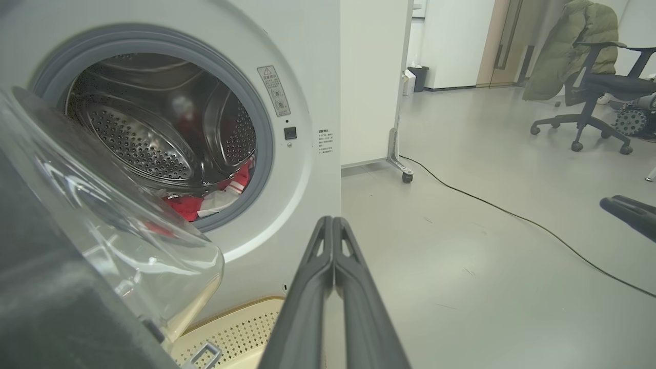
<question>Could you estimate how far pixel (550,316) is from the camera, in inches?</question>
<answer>25.8 inches.</answer>
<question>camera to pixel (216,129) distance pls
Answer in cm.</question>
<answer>65.2 centimeters.</answer>
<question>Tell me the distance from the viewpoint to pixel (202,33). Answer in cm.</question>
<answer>30.7 centimeters.</answer>
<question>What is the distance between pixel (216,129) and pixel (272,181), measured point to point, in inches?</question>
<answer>12.0 inches.</answer>
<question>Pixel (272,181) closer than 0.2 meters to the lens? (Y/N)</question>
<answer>N.</answer>
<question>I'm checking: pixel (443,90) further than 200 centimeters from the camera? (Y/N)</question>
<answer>Y.</answer>
